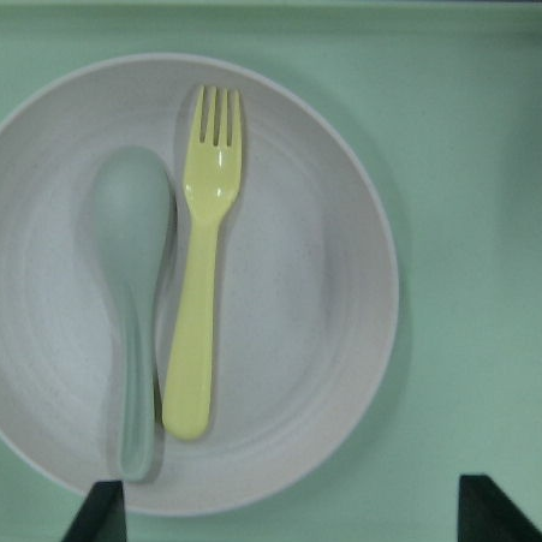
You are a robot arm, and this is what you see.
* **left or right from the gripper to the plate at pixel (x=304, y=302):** Right
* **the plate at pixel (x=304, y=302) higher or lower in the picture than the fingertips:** Higher
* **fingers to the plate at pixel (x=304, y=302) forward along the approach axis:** 0.111 m
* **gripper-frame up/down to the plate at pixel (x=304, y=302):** Up by 0.041 m
